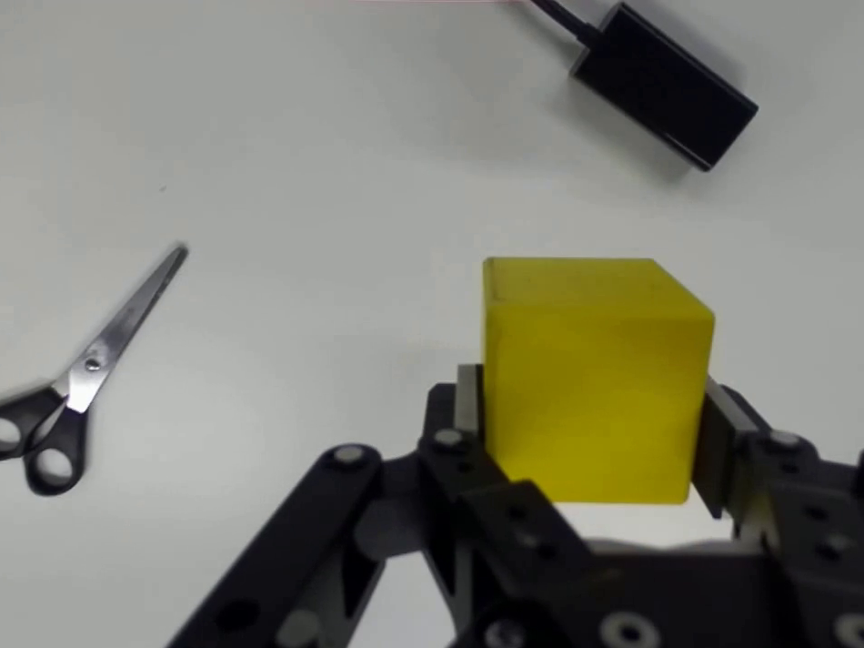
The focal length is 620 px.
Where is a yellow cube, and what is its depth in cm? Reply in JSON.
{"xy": [597, 401], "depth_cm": 14.3}
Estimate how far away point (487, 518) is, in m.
0.094
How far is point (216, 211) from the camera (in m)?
0.246
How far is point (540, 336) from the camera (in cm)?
13.8
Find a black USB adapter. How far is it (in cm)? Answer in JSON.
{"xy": [666, 87], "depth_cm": 21.3}
